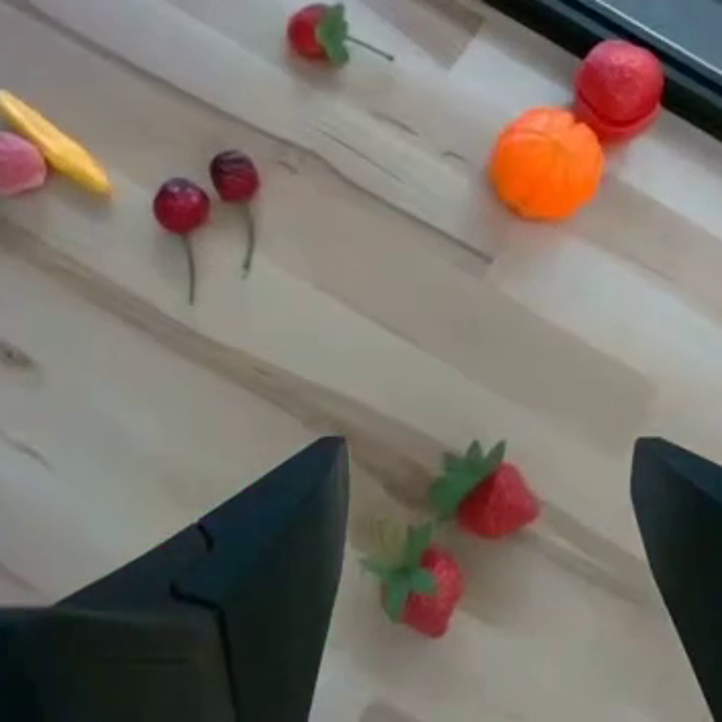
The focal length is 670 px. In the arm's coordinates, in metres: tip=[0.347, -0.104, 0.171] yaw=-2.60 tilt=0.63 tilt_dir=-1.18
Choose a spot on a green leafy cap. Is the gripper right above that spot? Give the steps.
Green leafy cap: pixel (470, 468)
Spot straight below the gripper: (427, 504)
Error right in the picture ≈ 0.017 m
Error up in the picture ≈ 0.014 m
Picture right, in the arm's axes = (cos(yaw), sin(yaw)) = (cos(-2.60), sin(-2.60)) = (-0.857, -0.516)
Picture up, in the arm's axes = (-sin(yaw), cos(yaw)) = (0.516, -0.857)
Move = error right × picture right + error up × picture up = 0.017 × (-0.857, -0.516) + 0.014 × (0.516, -0.857) = (-0.007, -0.021) m
New position = tip + move = (0.347, -0.104) + (-0.007, -0.021) = (0.340, -0.125) m
Length of the move = √((-0.007)² + (-0.021)²) = 0.022 m
Lined up (within 0.02 m)? 0.022 ≥ 0.02, so no
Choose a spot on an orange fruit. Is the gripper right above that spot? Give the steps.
Orange fruit: pixel (545, 164)
Spot straight below the gripper: (427, 504)
Error right in the picture ≈ 0.050 m
Error up in the picture ≈ 0.147 m
Picture right, in the arm's axes = (cos(yaw), sin(yaw)) = (cos(-2.60), sin(-2.60)) = (-0.857, -0.516)
Picture up, in the arm's axes = (-sin(yaw), cos(yaw)) = (0.516, -0.857)
Move = error right × picture right + error up × picture up = 0.050 × (-0.857, -0.516) + 0.147 × (0.516, -0.857) = (0.033, -0.152) m
New position = tip + move = (0.347, -0.104) + (0.033, -0.152) = (0.380, -0.256) m
Length of the move = √(0.033² + (-0.152)²) = 0.156 m
Lined up (within 0.02 m)? 0.156 ≥ 0.02, so no
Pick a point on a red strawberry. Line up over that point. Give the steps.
Red strawberry: pixel (319, 27)
Spot straight below the gripper: (427, 504)
Error right in the picture ≈ -0.054 m
Error up in the picture ≈ 0.219 m
Picture right, in the arm's axes = (cos(yaw), sin(yaw)) = (cos(-2.60), sin(-2.60)) = (-0.857, -0.516)
Picture up, in the arm's axes = (-sin(yaw), cos(yaw)) = (0.516, -0.857)
Move = error right × picture right + error up × picture up = -0.054 × (-0.857, -0.516) + 0.219 × (0.516, -0.857) = (0.159, -0.160) m
New position = tip + move = (0.347, -0.104) + (0.159, -0.160) = (0.506, -0.264) m
Length of the move = √(0.159² + (-0.160)²) = 0.226 m
Lined up to begin with (within 0.02 m)? 0.226 ≥ 0.02, so no
